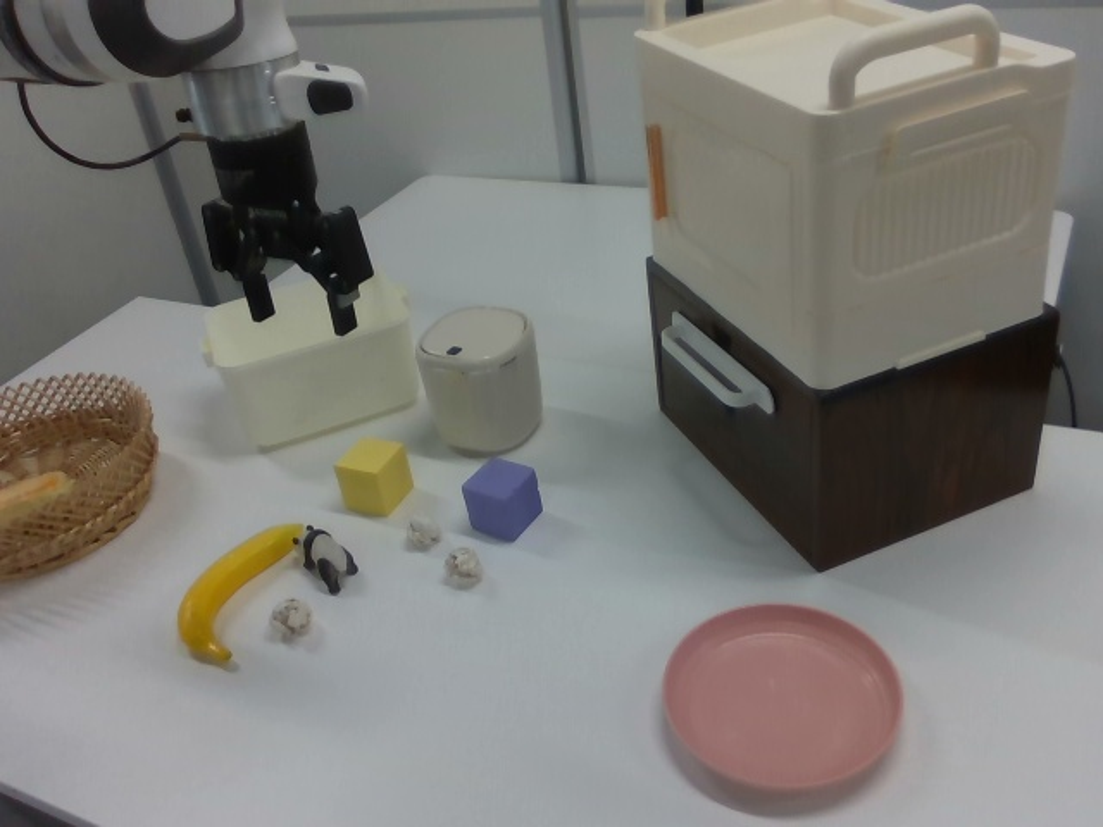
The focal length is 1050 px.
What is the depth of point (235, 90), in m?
0.743
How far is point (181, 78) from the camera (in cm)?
75.6
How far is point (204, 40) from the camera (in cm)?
68.2
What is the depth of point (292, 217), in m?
0.810
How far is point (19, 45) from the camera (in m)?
0.682
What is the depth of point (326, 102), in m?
0.773
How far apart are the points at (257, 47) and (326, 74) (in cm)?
5.3
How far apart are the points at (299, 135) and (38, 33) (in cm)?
18.8
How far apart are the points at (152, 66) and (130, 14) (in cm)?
3.6
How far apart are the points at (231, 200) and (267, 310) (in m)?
0.127
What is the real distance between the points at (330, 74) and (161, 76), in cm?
13.0
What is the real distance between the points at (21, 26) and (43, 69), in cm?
3.4
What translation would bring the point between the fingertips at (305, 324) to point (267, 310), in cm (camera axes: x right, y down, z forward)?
-3.7, -1.4, 2.0
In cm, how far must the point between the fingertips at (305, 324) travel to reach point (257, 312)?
4.6
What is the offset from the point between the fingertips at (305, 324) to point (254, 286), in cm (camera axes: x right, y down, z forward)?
-4.4, -3.2, 0.2
